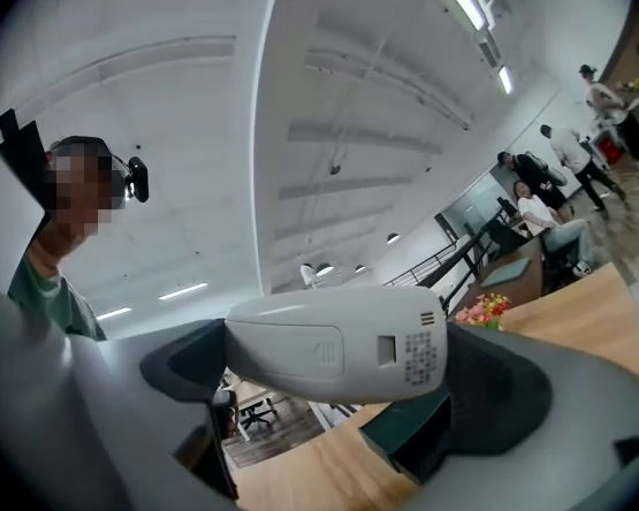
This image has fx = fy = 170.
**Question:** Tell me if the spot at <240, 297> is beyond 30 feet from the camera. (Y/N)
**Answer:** N

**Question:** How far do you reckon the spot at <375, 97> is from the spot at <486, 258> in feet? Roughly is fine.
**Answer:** About 17 feet, straight-line.

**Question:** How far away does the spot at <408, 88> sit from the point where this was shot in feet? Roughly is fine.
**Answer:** Roughly 6 feet from the viewpoint.

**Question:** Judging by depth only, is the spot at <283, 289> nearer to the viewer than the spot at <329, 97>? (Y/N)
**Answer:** N

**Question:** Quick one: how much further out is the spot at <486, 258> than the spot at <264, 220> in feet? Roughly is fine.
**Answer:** Approximately 7 feet.

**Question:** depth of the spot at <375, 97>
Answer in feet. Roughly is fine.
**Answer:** Maybe 7 feet.

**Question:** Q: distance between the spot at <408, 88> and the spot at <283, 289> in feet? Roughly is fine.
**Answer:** Roughly 25 feet in a straight line.

